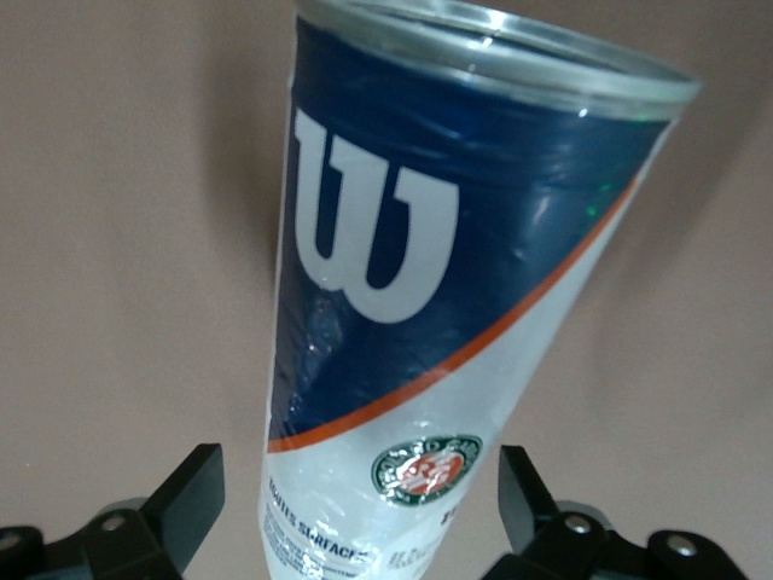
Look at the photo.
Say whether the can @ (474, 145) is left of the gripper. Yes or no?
No

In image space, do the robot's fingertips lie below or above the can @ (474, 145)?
Below

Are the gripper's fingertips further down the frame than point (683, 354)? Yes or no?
Yes

